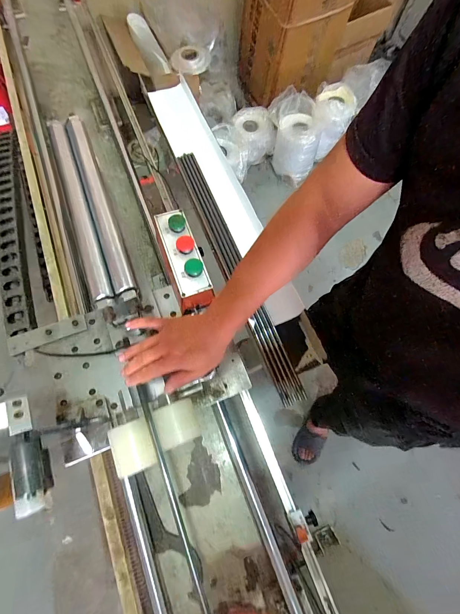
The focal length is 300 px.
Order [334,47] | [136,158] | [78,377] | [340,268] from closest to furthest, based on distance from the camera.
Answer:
[78,377] < [136,158] < [340,268] < [334,47]

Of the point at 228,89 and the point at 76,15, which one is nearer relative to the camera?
the point at 76,15

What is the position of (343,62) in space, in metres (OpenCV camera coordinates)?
(0.762, -1.642, 2.000)

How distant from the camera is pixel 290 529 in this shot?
0.624m

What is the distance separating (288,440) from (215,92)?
2.015 m

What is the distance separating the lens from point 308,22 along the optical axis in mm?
1596

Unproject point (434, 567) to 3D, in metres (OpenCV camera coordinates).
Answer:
(0.780, 0.992, 1.133)

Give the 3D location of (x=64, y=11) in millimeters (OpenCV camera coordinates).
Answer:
(-705, -1252, 1262)

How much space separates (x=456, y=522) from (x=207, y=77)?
8.330 feet

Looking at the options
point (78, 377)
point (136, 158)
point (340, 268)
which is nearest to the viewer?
point (78, 377)

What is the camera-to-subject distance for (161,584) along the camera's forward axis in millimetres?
594

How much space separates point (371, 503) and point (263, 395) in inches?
24.53

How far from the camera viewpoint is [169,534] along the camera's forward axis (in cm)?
62.2

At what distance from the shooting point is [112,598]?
124.4 centimetres

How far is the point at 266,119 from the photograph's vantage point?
165.2 cm

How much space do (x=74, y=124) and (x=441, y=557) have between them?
75.15 inches

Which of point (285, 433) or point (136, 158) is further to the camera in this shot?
point (285, 433)

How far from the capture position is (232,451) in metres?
0.689

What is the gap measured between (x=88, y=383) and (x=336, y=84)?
1.884m

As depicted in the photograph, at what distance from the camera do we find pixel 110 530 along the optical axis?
0.623m

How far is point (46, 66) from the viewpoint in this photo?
1.199m

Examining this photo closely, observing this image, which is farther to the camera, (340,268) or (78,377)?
(340,268)

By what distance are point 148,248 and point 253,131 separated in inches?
48.14
